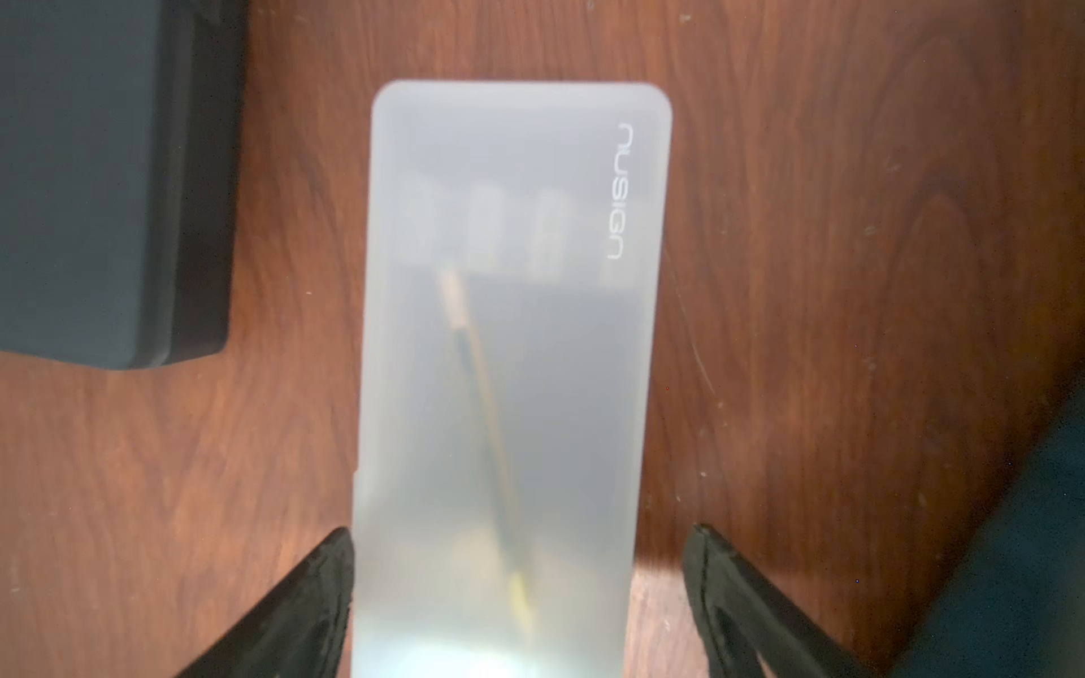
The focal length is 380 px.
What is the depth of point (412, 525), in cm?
11.4
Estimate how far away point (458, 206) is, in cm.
10.8
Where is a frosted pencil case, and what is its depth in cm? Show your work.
Location: (511, 352)
Edge pixels: (361, 374), (647, 388)
Size in pixels = √((647 - 361)² + (388 - 374)²) = 286 px
Real size ≈ 8.4 cm
Distance from the camera = focal length · real size / size in pixels = 380 · 8.4 / 286 = 11.2 cm
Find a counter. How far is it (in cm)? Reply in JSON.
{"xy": [821, 235], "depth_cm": 10.6}
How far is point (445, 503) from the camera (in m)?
0.113
